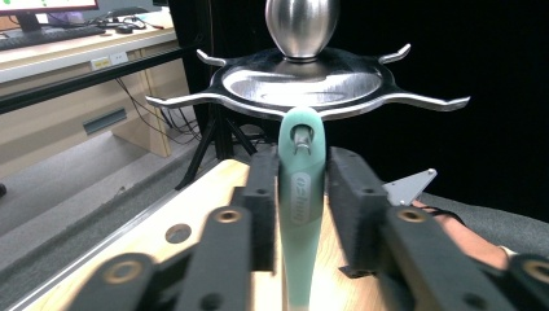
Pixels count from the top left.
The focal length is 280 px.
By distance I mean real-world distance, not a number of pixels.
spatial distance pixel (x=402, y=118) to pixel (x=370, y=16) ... 0.48 m.
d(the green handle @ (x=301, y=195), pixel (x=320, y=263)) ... 0.43 m.
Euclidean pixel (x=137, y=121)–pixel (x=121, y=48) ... 0.49 m.
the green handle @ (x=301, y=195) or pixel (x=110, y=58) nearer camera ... The green handle @ (x=301, y=195).
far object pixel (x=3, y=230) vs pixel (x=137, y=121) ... Pixel (x=137, y=121).
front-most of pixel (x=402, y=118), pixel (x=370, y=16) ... Pixel (x=370, y=16).
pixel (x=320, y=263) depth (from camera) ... 0.49 m.
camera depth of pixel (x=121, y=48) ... 1.31 m.
